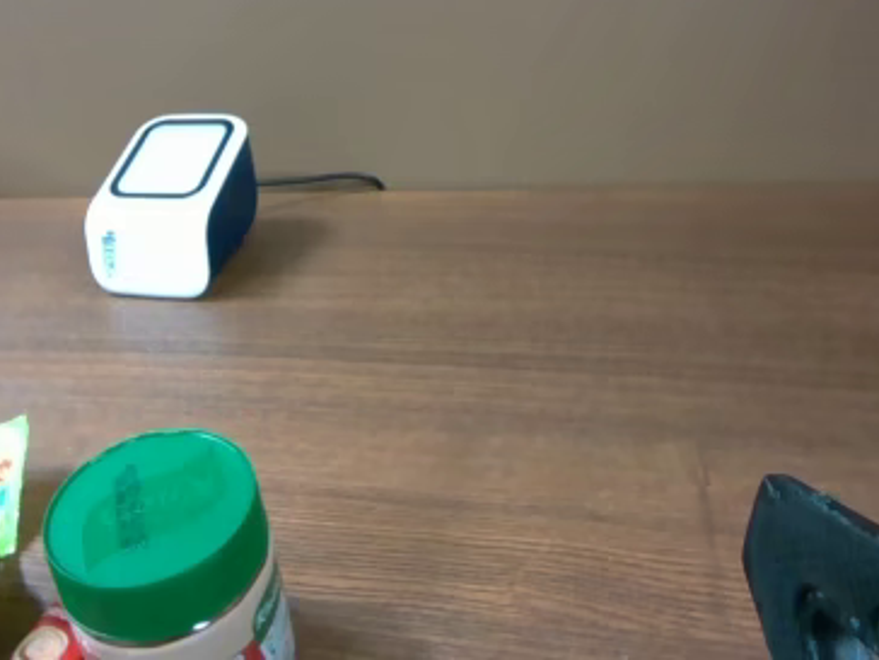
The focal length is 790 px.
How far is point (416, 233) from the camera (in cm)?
57.6
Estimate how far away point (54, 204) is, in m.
0.700
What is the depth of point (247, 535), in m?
0.227
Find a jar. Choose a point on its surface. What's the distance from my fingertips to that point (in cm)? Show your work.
Where the fingertips would meet: at (368, 510), depth ≈ 9.5 cm
Jar: at (160, 550), depth ≈ 21.9 cm
Ahead = object depth - fingertip depth = 21.9 - 9.5 = 12.4 cm
Right of the fingertips ≈ -5.8 cm
Down from the fingertips ≈ 5.7 cm
Total distance = √(ahead² + right² + down²) = √(12.4² + (-5.8)² + 5.7²) = 14.8 cm
